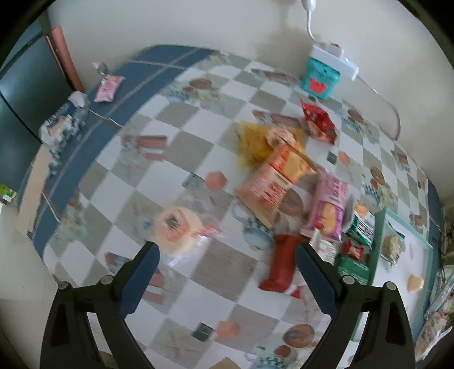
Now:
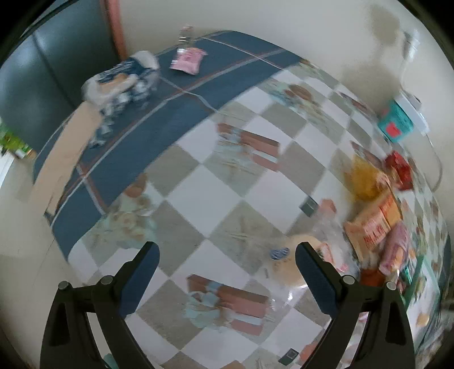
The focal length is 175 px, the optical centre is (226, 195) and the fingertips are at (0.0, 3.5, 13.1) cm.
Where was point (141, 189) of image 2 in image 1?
[76, 199]
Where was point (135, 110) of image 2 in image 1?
[73, 143]
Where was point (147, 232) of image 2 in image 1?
[82, 227]
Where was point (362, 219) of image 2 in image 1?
[251, 181]
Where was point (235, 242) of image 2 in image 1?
[131, 223]
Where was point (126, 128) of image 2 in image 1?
[68, 158]
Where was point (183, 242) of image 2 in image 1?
[100, 229]
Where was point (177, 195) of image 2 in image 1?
[96, 198]
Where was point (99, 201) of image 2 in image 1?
[56, 213]
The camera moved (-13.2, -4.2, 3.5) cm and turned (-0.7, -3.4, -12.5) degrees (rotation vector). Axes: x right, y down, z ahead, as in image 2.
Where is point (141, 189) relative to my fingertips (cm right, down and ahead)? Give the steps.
Same point in image 1: (76, 199)
Lens distortion: too large to triangulate
Estimated depth ≈ 19.4 cm
Right of the camera ≈ -10.3 cm
Down from the camera ≈ -0.6 cm
From the fingertips = (right, down, depth) - fingertips = (-10.3, -0.6, 19.4) - (0.0, 3.5, 13.1) = (-10.3, -4.1, 6.3) cm
Between the fingers? no
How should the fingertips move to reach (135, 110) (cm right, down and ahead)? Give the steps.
Same point in image 1: (73, 143)
Lens distortion: too large to triangulate
Estimated depth ≈ 23.5 cm
Right of the camera ≈ -15.0 cm
Down from the camera ≈ -13.9 cm
From the fingertips = (right, down, depth) - fingertips = (-15.0, -13.9, 23.5) - (0.0, 3.5, 13.1) = (-15.0, -17.4, 10.4) cm
Between the fingers? no
